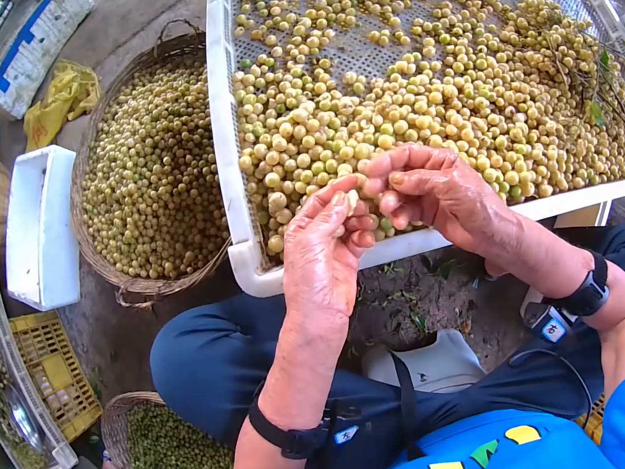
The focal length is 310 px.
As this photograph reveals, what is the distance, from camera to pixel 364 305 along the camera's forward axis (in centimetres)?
68.7

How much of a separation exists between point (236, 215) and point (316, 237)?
0.474ft

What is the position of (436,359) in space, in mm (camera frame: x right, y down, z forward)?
(232, 243, 523)

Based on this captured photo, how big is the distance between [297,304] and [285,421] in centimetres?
10.6

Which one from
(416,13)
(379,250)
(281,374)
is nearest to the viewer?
(281,374)

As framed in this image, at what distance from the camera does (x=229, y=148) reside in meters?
0.352

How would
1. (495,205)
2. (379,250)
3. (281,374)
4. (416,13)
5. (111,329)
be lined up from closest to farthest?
(495,205) < (281,374) < (379,250) < (416,13) < (111,329)

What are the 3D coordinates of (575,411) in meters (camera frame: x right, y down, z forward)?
(0.353, 0.250, 0.256)

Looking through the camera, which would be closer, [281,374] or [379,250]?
[281,374]

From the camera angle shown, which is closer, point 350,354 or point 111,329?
point 350,354

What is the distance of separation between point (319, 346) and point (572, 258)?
0.231m

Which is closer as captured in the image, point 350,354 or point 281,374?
point 281,374

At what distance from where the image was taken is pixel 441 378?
45.9 cm

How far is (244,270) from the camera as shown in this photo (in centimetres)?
32.0

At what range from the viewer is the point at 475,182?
20.8 centimetres

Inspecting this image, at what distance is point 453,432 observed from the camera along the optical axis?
27.3cm

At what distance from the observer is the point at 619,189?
30.7 centimetres

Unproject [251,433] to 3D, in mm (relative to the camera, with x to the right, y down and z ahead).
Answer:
(-67, 179, 238)

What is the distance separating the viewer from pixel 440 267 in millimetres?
661

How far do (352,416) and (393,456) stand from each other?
9.3cm

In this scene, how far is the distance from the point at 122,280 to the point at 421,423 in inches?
23.74

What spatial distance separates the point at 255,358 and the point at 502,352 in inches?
26.34

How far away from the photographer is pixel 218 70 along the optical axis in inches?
13.99
